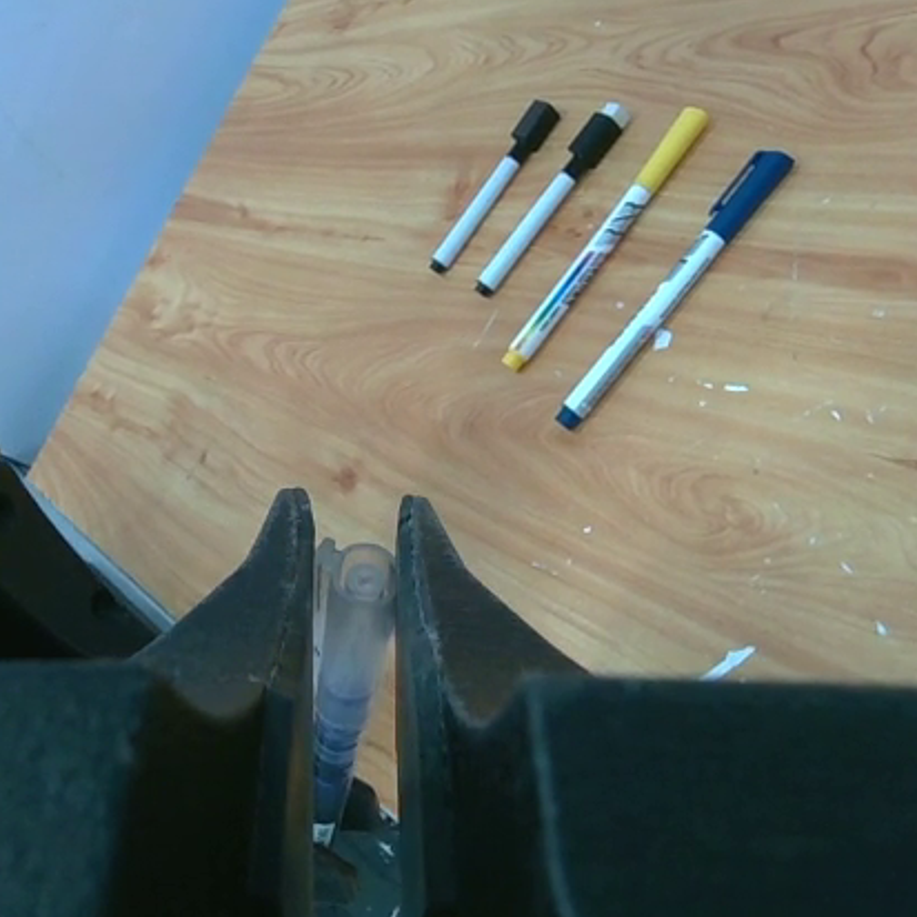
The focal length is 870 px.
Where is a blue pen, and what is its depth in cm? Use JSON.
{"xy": [767, 169], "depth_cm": 34.6}
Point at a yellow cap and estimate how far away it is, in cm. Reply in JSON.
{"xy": [693, 121], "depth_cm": 38.1}
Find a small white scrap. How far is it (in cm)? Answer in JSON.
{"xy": [733, 658], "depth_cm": 28.8}
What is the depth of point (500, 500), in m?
0.38
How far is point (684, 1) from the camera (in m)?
0.43
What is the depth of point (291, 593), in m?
0.10
